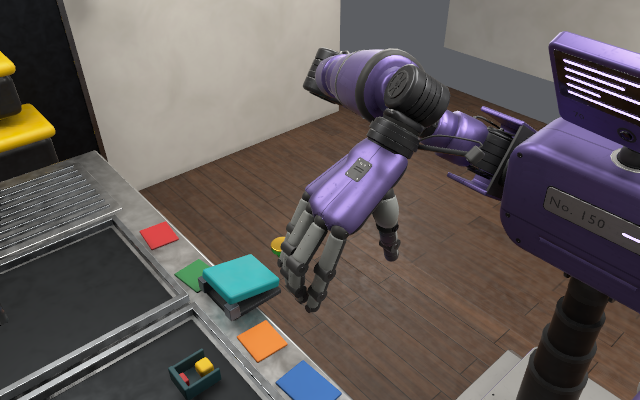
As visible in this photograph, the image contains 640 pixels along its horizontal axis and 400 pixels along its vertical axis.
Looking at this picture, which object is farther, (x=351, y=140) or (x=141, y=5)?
(x=351, y=140)

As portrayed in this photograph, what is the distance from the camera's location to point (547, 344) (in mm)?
1553

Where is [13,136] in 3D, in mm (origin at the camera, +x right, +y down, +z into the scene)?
(-1351, -280, 2326)

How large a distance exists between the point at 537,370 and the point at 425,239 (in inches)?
58.97

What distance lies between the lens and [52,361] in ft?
4.151

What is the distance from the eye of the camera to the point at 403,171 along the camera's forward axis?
880mm

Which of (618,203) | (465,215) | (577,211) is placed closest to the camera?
(618,203)

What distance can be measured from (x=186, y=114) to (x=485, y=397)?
8.312ft

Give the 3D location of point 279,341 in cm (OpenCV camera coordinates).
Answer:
(-10.0, 35.0, 130.6)

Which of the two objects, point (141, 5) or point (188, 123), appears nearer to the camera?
point (141, 5)

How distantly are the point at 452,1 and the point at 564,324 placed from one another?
4693mm

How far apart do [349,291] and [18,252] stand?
1.608 metres

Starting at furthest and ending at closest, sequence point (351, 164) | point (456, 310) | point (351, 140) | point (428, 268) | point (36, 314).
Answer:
point (351, 140), point (428, 268), point (456, 310), point (36, 314), point (351, 164)

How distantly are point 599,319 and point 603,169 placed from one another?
1.712 ft

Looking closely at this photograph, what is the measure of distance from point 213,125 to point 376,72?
291.1 centimetres

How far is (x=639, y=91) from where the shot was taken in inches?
37.59

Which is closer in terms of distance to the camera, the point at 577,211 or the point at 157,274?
the point at 577,211

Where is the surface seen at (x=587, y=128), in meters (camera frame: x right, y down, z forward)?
(0.593, -0.158, 1.169)

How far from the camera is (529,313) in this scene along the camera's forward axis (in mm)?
2625

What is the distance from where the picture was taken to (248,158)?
152.03 inches

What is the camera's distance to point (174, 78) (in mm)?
3341

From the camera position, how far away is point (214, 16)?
3.335 meters

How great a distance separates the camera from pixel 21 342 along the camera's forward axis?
4.306 ft
